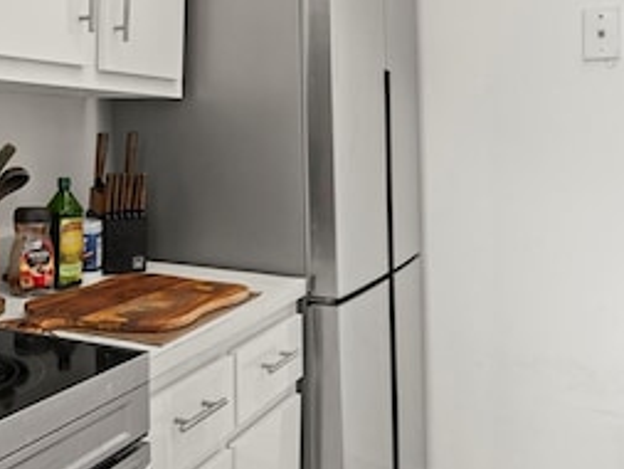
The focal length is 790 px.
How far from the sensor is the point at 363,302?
220cm

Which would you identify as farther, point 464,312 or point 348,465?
point 464,312

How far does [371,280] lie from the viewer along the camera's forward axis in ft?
7.41

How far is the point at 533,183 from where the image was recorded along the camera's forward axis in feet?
9.18

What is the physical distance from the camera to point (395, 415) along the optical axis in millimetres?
2511

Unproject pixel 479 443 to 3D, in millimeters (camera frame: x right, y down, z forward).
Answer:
(529, 687, 2936)

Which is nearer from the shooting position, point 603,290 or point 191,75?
point 191,75

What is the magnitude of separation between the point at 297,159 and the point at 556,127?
1114 mm

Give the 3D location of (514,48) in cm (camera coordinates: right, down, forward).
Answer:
(65, -63, 277)

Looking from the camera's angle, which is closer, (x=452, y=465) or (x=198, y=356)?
(x=198, y=356)

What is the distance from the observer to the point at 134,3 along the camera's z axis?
1781mm

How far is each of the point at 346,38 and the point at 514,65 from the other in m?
0.92

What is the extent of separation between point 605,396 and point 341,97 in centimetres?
141

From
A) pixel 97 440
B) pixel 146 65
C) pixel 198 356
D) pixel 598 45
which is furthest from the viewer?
pixel 598 45

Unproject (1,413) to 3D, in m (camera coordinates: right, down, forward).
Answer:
(-0.38, 0.22, 0.94)

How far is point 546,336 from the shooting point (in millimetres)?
2839

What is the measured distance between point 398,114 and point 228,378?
1186 millimetres

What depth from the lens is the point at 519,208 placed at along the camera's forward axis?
282 centimetres

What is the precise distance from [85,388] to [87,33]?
84 cm

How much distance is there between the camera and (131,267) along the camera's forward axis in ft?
6.63

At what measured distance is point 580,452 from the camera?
2.85m

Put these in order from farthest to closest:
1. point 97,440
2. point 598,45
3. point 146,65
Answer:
1. point 598,45
2. point 146,65
3. point 97,440

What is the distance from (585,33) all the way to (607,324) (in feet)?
3.02
